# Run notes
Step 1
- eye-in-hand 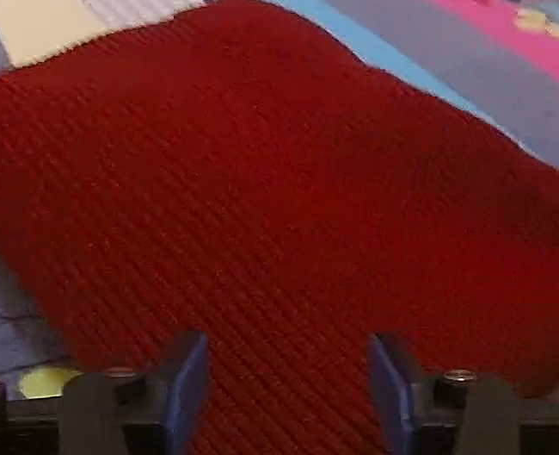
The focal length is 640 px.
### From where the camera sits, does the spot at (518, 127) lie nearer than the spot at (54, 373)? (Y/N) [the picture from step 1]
N

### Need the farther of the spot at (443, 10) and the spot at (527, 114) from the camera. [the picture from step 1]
the spot at (443, 10)

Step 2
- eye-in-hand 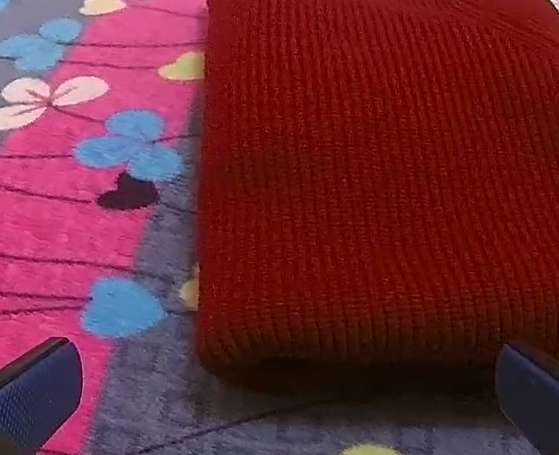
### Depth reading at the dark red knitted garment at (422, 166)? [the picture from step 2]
27.8 cm

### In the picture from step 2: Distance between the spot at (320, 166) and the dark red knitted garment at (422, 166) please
4.5 cm

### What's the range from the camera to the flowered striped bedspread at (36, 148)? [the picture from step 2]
37.1 cm

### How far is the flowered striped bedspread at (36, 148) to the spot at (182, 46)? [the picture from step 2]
14.8 cm

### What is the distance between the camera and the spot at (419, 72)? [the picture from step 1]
49.7 cm

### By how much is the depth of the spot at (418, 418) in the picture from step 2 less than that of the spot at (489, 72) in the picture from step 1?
25.5 cm

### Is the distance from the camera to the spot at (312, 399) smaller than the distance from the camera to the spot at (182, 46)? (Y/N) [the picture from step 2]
Y

